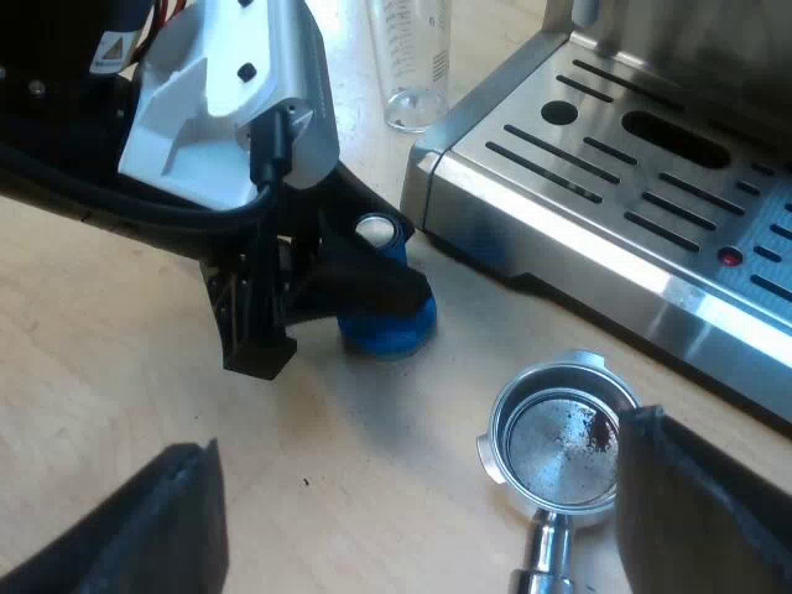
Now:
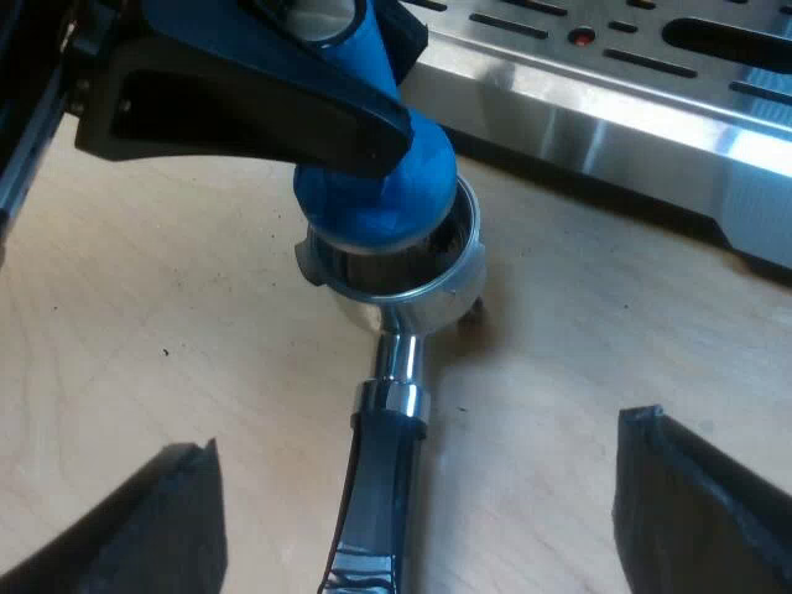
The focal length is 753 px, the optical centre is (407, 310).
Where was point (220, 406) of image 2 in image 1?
[358, 549]
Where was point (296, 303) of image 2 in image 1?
[428, 451]
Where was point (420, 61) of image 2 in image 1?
[573, 248]
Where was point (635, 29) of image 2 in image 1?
[778, 258]
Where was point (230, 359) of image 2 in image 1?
[366, 500]
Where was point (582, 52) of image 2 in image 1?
[729, 272]
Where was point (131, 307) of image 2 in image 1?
[269, 429]
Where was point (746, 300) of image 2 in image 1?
out of view
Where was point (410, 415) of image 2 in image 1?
out of view
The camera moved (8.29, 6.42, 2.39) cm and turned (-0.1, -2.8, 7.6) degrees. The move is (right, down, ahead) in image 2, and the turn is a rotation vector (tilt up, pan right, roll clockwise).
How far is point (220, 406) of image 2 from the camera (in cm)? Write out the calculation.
Match in image 1: (358, 549)
Lens distortion: small
Without the rotation = (358, 549) rotated by (0.1, 2.8, -7.6) degrees = (427, 549)
Disparity in x = 427 - 220 = 207 px
Pixels from centre = 427 - 407 = 20 px
Depth = (focal length * move right - pixels from centre * move ahead) / disparity = (753 * 8.29 - 20 * 2.39) / 207 = (6242.37 - 47.8) / 207 = 6194.57 / 207 = 29.9 cm
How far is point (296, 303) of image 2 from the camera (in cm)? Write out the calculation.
Match in image 1: (428, 451)
Lens distortion: small
Without the rotation = (428, 451) rotated by (0.1, 2.8, -7.6) degrees = (483, 444)
Disparity in x = 483 - 296 = 187 px
Pixels from centre = 483 - 407 = 76 px
Depth = (focal length * move right - pixels from centre * move ahead) / disparity = (753 * 8.29 - 76 * 2.39) / 187 = (6242.37 - 181.64) / 187 = 6060.73 / 187 = 32.4 cm
